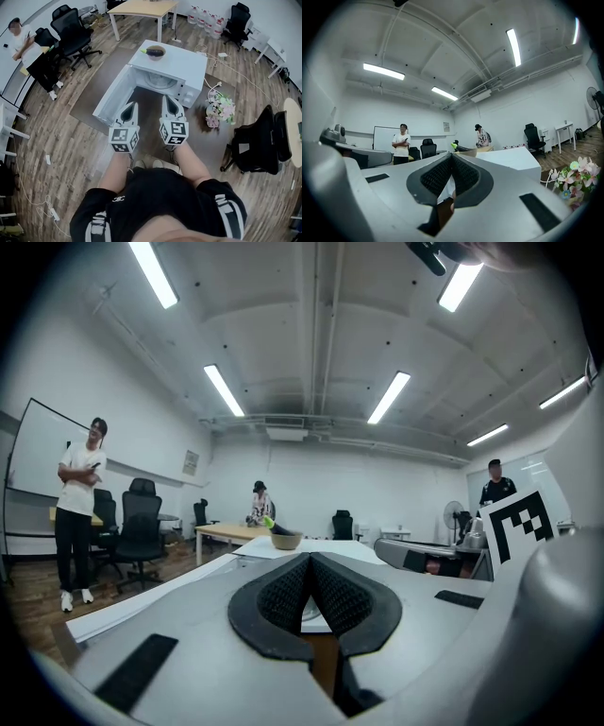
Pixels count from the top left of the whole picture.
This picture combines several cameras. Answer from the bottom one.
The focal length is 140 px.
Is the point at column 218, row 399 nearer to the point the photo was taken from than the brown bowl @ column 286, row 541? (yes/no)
No.
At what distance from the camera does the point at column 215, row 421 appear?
288.7 cm.
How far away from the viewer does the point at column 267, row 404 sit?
314.4 cm.
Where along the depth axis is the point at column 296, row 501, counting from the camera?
346.5 cm.
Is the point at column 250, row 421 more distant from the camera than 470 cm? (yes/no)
No.
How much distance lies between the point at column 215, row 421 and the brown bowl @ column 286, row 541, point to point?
358.3 cm.
